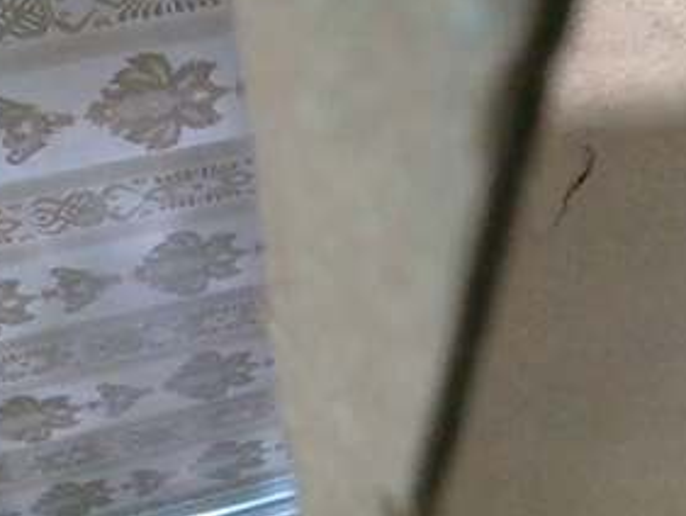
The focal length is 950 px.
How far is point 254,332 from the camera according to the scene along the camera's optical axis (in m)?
0.688

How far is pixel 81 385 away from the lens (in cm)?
68.1

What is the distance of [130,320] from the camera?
0.635 meters

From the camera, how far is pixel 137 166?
1.720 ft

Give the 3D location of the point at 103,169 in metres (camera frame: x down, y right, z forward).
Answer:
(-0.049, -0.132, 0.517)

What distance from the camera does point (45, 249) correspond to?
55.7 centimetres

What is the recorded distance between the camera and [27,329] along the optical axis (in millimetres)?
612

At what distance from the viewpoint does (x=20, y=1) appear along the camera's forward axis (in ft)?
1.377

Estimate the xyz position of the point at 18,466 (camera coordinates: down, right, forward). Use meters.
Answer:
(0.161, -0.253, 0.741)

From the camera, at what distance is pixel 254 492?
884mm

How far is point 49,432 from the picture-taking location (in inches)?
28.21

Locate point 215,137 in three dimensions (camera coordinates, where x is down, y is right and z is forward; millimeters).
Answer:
(-67, -71, 521)
